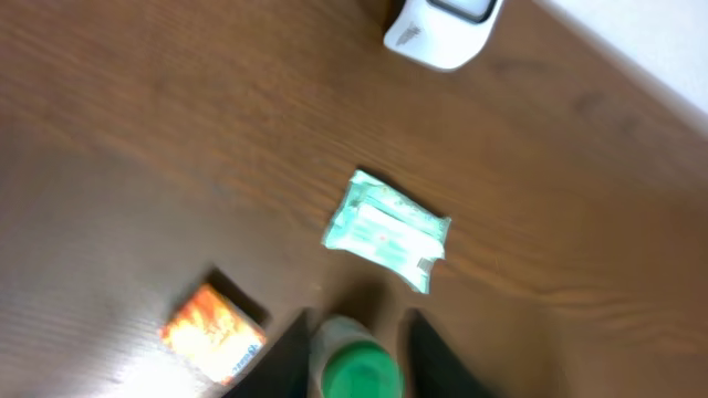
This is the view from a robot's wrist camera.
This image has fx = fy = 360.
Query: Which sideways direction, left or right, would not bring the gripper nearer to the small orange packet at (210, 333) as the camera sees it?
Result: right
Query: From the camera's own point of view, is the small orange packet at (210, 333) toward its right or left?
Result: left
